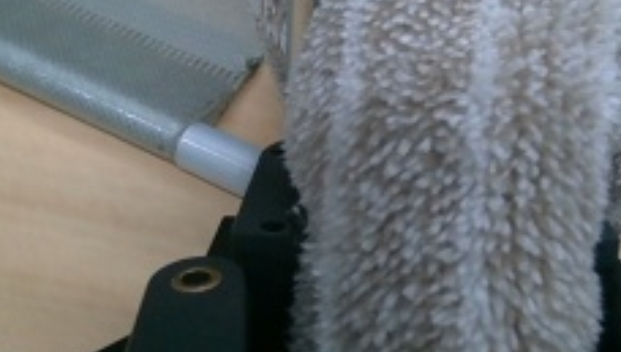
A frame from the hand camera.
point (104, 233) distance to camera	5 inches
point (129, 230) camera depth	5 inches
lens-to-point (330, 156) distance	3 inches
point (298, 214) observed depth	3 inches
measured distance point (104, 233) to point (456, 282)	4 inches
